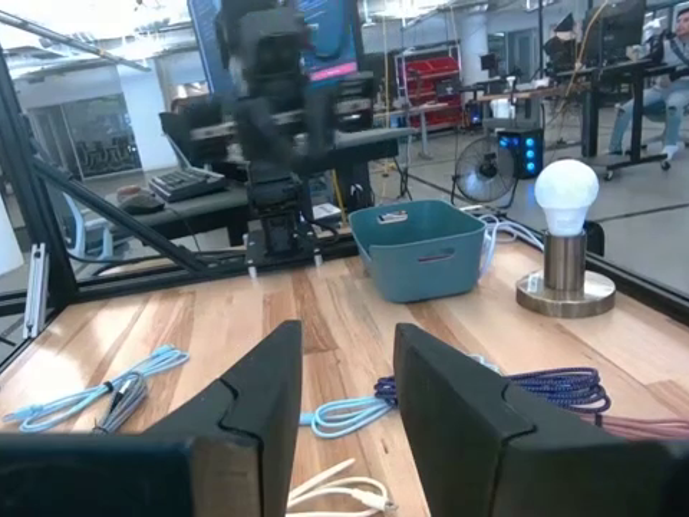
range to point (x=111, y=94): 401 centimeters
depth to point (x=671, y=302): 48 centimeters
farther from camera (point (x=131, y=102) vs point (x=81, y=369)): point (x=131, y=102)
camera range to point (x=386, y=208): 73 centimeters
